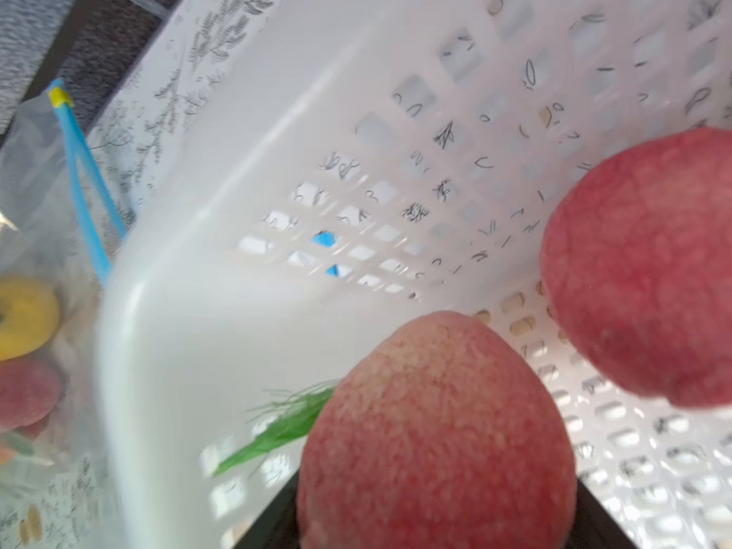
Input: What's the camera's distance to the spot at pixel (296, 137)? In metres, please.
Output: 0.081
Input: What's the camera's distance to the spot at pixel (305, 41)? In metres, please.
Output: 0.074
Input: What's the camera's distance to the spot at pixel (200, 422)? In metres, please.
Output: 0.106
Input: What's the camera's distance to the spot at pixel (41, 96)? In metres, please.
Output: 0.392
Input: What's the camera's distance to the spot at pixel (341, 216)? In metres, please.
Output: 0.100
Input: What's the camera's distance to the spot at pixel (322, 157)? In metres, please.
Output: 0.085
